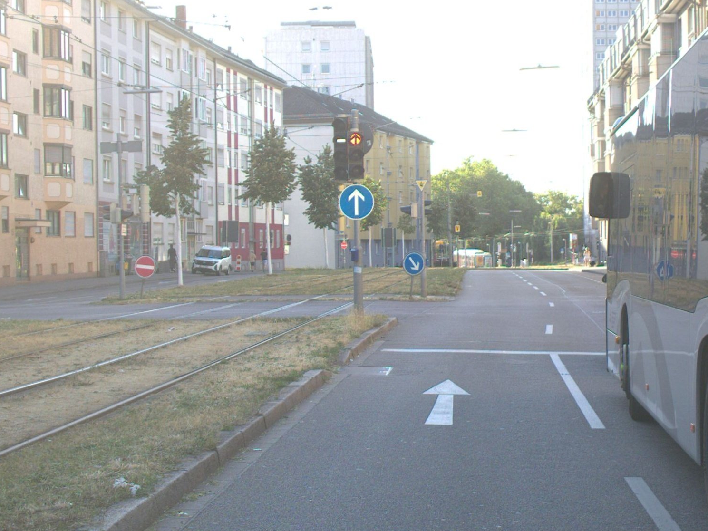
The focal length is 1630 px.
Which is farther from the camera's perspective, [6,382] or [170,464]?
[6,382]

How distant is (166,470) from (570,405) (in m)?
6.98

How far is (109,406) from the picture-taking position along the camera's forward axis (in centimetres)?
1548

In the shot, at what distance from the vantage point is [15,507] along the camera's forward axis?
8617mm

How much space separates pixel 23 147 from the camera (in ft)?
235

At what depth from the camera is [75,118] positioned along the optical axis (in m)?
77.2

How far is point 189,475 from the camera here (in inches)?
390

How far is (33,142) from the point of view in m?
72.9

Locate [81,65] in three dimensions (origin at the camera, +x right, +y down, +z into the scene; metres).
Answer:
(-12.99, -9.45, 77.70)

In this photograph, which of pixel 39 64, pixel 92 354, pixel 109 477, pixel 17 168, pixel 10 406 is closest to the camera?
pixel 109 477

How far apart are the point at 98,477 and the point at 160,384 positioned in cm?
806

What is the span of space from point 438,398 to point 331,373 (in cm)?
208

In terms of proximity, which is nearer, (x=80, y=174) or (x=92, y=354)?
(x=92, y=354)

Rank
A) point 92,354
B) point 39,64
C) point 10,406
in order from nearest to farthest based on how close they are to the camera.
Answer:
1. point 10,406
2. point 92,354
3. point 39,64

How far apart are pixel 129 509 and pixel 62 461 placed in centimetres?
234

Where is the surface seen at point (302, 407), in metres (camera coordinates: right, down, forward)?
(-0.48, 1.31, 15.17)

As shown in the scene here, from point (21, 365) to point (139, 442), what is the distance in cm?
1012

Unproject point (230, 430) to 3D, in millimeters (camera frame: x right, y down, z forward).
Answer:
(-921, 1231, 12199)

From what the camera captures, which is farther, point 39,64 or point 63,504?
point 39,64

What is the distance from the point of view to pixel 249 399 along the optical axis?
14.8 metres

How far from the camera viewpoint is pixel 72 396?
648 inches

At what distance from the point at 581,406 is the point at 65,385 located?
5.76 metres

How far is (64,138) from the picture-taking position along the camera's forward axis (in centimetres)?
7697
